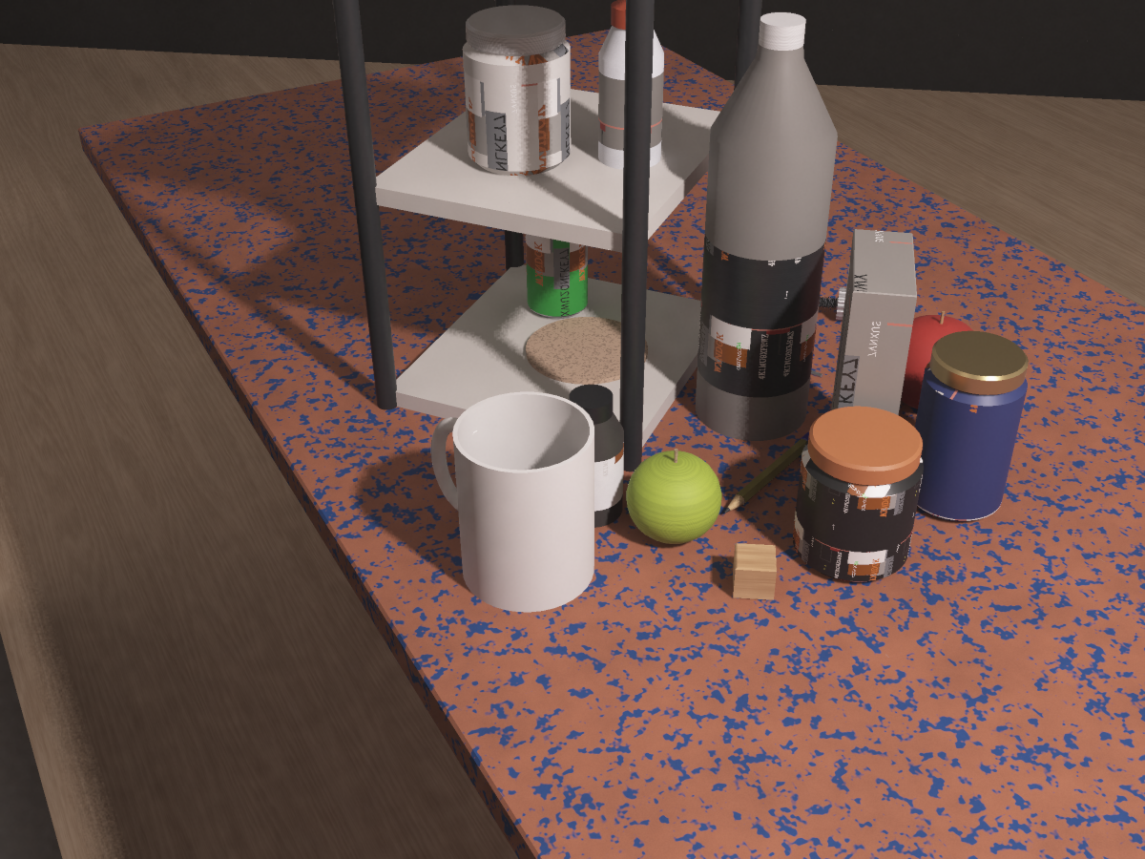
The coaster at (577,350) is at a depth of 109.5 cm.
Looking through the camera, the point at (495,503) is about 81.4 cm away.
From the viewpoint of this photo, the jar at (969,423) is 88.0 cm away.
From where the picture was taken, the pencil at (768,474) is about 96.6 cm away.
